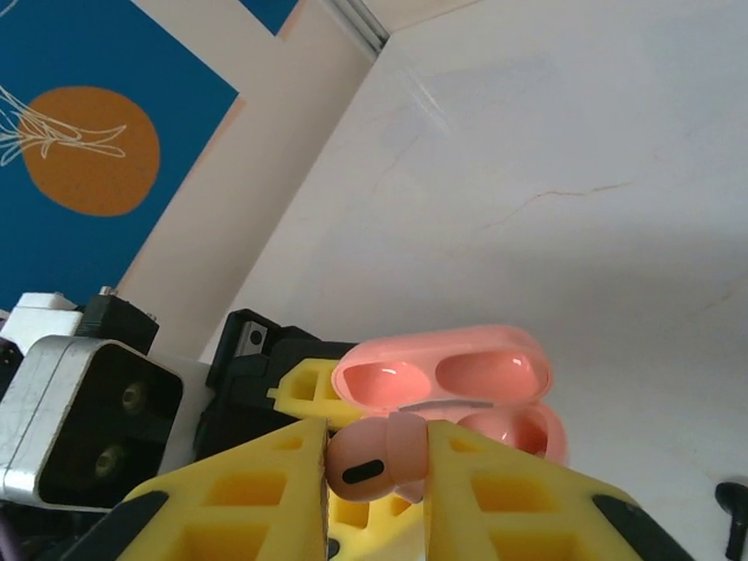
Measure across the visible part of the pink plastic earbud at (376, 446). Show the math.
Actual span ≈ 1.5 cm
Edge pixels: (376, 417), (376, 498)
Span in the image = 498 − 417 = 81 px
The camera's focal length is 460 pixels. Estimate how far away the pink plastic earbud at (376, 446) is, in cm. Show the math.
Distance from the camera = focal length × actual span / span in the image = 460 × 1.5 / 81 = 8.5 cm
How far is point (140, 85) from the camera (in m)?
0.599
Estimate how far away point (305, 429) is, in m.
0.085
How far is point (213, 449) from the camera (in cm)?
16.4
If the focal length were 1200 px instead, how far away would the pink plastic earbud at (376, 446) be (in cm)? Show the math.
Distance from the camera = focal length × actual span / span in the image = 1200 × 1.5 / 81 = 22.2 cm
